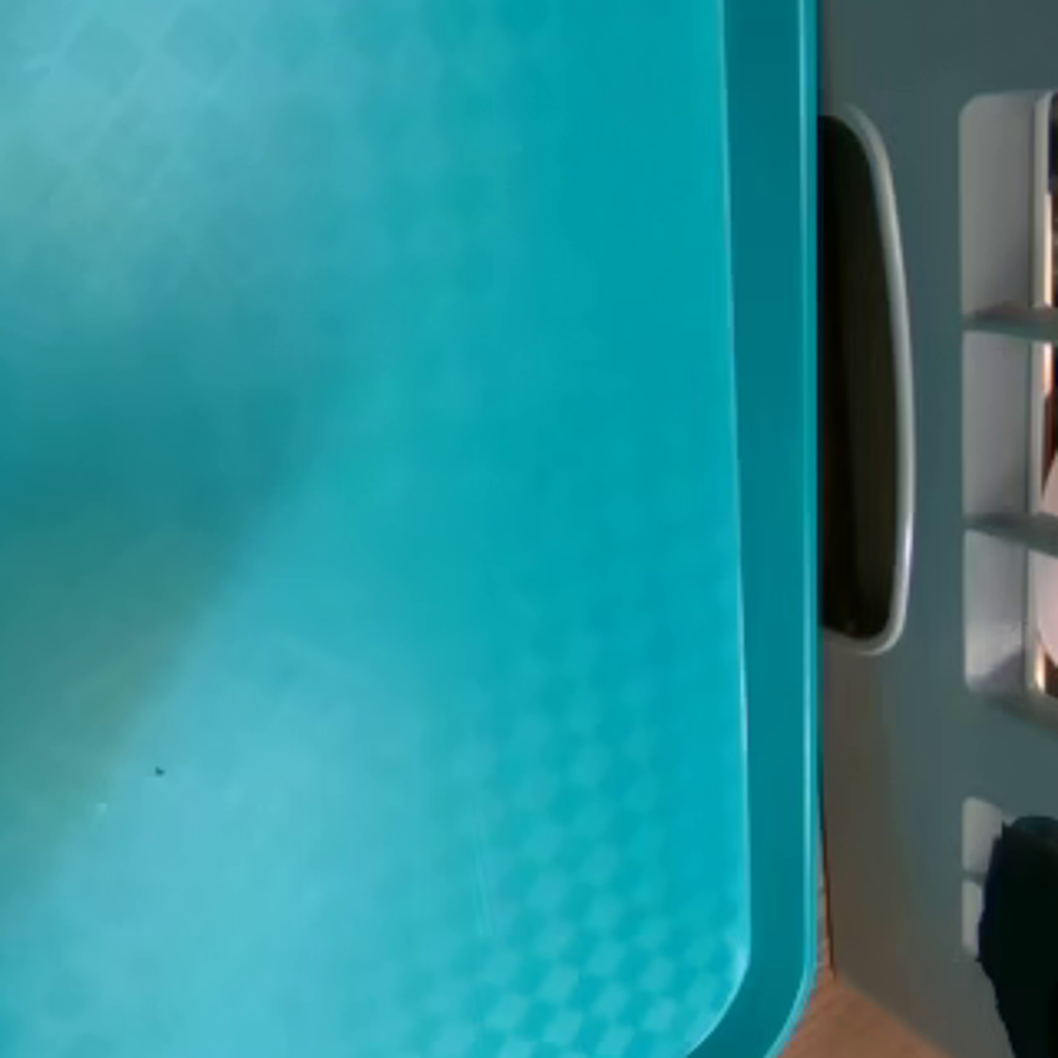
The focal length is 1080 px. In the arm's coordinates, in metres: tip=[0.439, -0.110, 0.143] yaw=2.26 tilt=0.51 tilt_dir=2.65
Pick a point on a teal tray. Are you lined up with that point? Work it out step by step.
Teal tray: pixel (117, 378)
Spot straight below the gripper: (141, 468)
Gap right in the image ≈ -0.004 m
Gap up in the image ≈ 0.019 m
Image right, in the arm's axes = (cos(yaw), sin(yaw)) = (cos(2.26), sin(2.26)) = (-0.636, 0.772)
Image up, in the arm's axes = (-sin(yaw), cos(yaw)) = (-0.772, -0.636)
Move = gap right · image right + gap up · image up = -0.004 · (-0.636, 0.772) + 0.019 · (-0.772, -0.636) = (-0.012, -0.015) m
Goal = tip + move = (0.439, -0.110) + (-0.012, -0.015) = (0.427, -0.125) m
Length of the move = √((-0.012)² + (-0.015)²) = 0.019 m
Lined up (within 0.02 m)? 0.019 < 0.02, so yes
